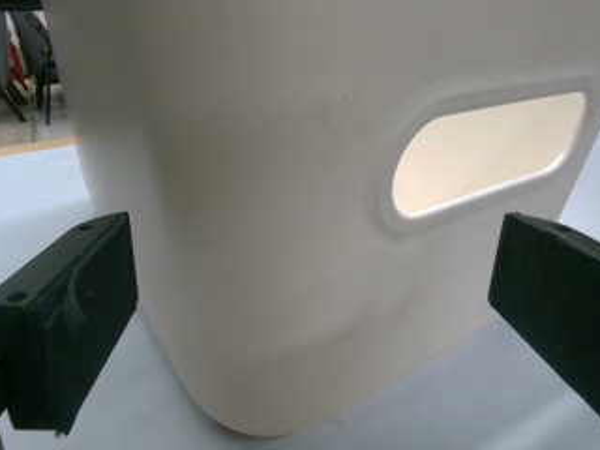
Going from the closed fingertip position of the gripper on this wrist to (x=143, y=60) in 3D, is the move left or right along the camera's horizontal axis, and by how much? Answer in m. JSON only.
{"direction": "left", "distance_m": 0.036}

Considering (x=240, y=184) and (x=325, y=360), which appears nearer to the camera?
(x=240, y=184)

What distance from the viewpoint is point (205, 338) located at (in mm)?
128

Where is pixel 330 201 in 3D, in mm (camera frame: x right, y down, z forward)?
(8, -6, 107)

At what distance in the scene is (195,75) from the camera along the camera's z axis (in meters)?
0.083

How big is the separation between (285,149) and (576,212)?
0.310 m

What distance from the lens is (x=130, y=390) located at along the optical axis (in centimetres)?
17.6

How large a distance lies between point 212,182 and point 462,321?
146 mm

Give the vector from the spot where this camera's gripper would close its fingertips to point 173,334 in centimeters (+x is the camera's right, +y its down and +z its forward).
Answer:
(-4.8, 3.9, 3.5)

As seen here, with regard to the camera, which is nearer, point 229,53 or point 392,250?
point 229,53

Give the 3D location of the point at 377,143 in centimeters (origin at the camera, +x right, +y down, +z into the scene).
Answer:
(2.0, -2.1, 10.5)

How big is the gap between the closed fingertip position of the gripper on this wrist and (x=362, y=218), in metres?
0.017

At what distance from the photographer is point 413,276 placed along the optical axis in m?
0.148

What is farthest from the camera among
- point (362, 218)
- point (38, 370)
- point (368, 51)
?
point (362, 218)

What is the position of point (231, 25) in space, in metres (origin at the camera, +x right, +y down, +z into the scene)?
(-0.013, -0.038, 0.077)

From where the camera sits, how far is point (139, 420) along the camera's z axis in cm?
16.4

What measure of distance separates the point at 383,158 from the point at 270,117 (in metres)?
0.035

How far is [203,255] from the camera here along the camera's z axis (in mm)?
108

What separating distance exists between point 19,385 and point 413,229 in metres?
0.111

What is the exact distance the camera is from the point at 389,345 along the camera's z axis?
0.538 feet

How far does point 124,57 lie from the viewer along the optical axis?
0.097 meters

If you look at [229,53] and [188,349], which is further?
[188,349]

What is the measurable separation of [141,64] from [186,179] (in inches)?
1.08

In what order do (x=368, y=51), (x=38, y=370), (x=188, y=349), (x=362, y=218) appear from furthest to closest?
1. (x=188, y=349)
2. (x=362, y=218)
3. (x=368, y=51)
4. (x=38, y=370)

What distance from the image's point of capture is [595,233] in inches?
11.67

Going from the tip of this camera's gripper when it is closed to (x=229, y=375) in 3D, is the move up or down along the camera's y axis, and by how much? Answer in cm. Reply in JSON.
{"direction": "down", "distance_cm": 4.8}

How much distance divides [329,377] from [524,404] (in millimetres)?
84
